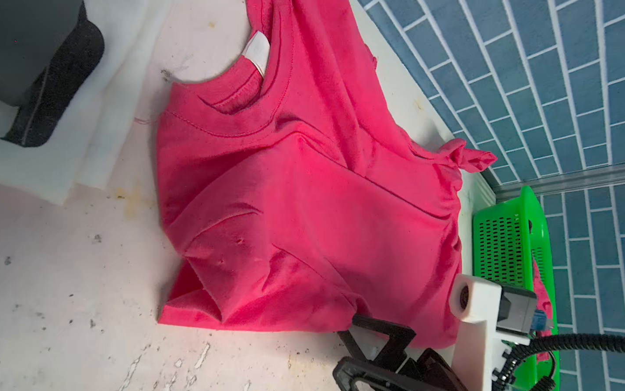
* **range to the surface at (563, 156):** 71.6 centimeters
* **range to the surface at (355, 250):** 32.1 centimeters
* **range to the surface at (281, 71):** 27.4 centimeters
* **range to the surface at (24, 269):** 13.3 centimeters
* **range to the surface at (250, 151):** 23.6 centimeters
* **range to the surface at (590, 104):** 57.6 centimeters
